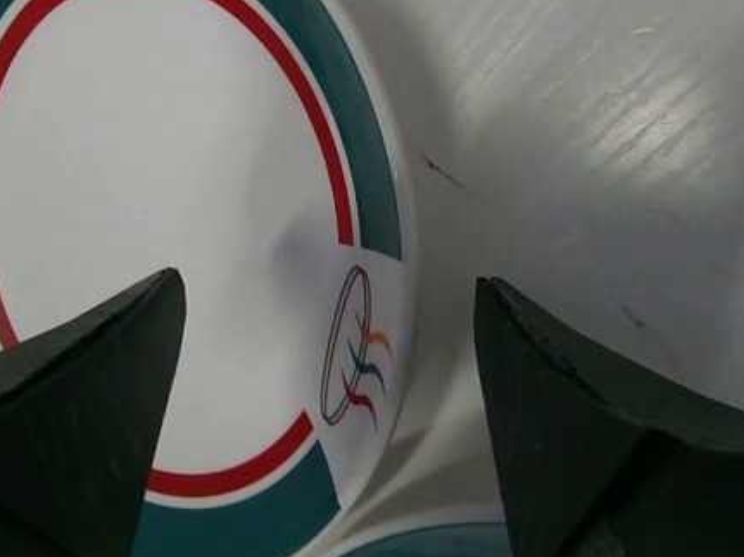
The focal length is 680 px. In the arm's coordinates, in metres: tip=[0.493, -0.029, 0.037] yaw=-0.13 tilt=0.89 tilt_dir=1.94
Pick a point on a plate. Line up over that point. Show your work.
Plate: pixel (142, 92)
Spot straight below the gripper: (352, 279)
Gap right in the picture ≈ -0.072 m
Gap up in the picture ≈ 0.045 m
Picture right, in the arm's axes = (cos(yaw), sin(yaw)) = (cos(-0.13), sin(-0.13)) = (0.992, -0.130)
Picture up, in the arm's axes = (-sin(yaw), cos(yaw)) = (0.130, 0.992)
Move = gap right · picture right + gap up · picture up = -0.072 · (0.992, -0.130) + 0.045 · (0.130, 0.992) = (-0.066, 0.054) m
Goal = tip + move = (0.493, -0.029) + (-0.066, 0.054) = (0.427, 0.025) m
Distance to move = √((-0.066)² + 0.054²) = 0.085 m
Lined up to begin with (within 0.02 m)? 0.085 ≥ 0.02, so no
